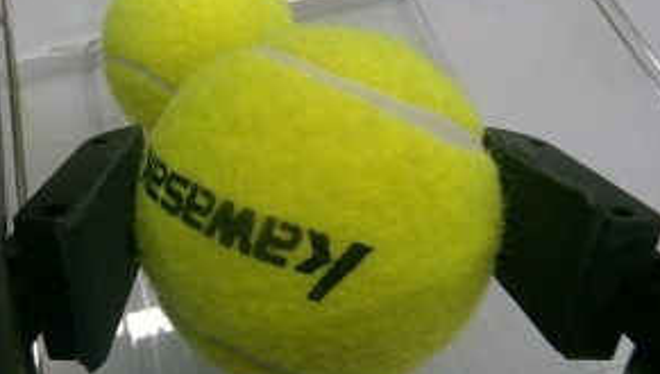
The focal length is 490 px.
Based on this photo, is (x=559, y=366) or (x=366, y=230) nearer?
(x=366, y=230)

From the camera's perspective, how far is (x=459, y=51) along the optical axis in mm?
221

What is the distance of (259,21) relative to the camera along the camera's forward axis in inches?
6.02

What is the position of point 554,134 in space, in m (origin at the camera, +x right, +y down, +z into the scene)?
(0.089, -0.021, 0.208)

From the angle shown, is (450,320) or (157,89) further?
(157,89)

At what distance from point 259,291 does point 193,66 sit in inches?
3.50

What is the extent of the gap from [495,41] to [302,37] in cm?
16.0

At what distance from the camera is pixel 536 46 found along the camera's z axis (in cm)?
22.7

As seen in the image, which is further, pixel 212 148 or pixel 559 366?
pixel 559 366

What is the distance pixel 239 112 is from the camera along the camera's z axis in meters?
0.08

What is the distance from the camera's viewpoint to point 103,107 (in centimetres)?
19.5

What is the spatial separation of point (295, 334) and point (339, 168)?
0.097ft

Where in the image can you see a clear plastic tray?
(525, 44)

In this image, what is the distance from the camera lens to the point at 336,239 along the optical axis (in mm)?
79

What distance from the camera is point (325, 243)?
0.08 meters

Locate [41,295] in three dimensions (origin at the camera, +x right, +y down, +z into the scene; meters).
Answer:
(-0.046, 0.017, 0.074)

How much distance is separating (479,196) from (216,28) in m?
0.10

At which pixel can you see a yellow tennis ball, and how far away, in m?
(314, 214), 0.078 m

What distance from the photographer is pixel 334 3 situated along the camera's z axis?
22.5 cm
